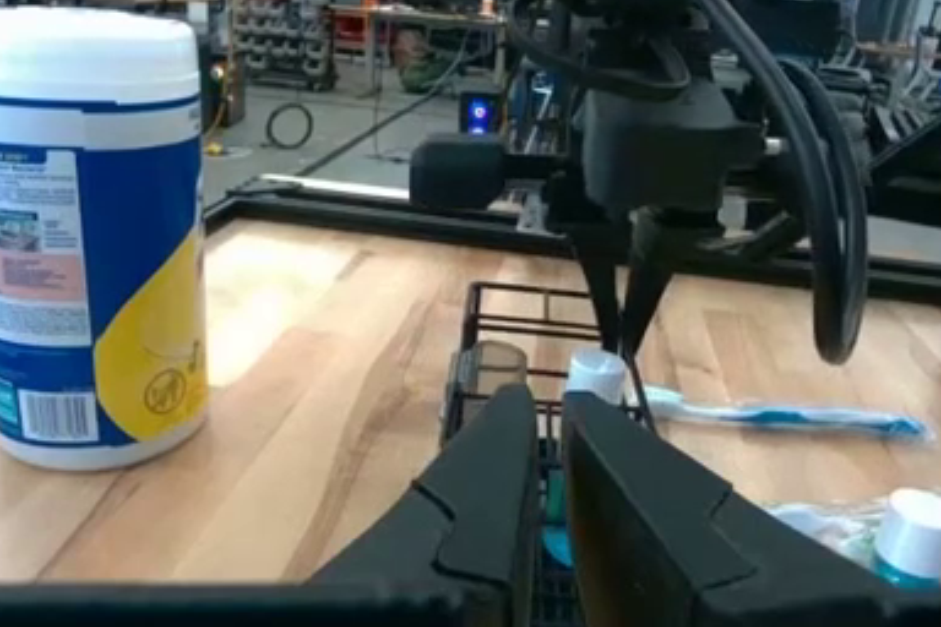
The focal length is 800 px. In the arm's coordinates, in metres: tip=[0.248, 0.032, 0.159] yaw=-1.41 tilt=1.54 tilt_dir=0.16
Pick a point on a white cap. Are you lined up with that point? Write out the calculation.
White cap: at (922, 520)
Spot straight below the gripper: below the image
Error right in the image ≈ 0.196 m
Error up in the image ≈ 0.184 m
Image right, in the arm's axes = (cos(yaw), sin(yaw)) = (cos(-1.41), sin(-1.41)) = (0.160, -0.987)
Image up, in the arm's axes = (-sin(yaw), cos(yaw)) = (0.987, 0.160)
Move = error right × image right + error up × image up = 0.196 × (0.160, -0.987) + 0.184 × (0.987, 0.160) = (0.213, -0.164) m
New position = tip + move = (0.248, 0.032) + (0.213, -0.164) = (0.461, -0.132) m
Length of the move = √(0.213² + (-0.164)²) = 0.269 m
Lined up (within 0.02 m)? 0.269 ≥ 0.02, so no
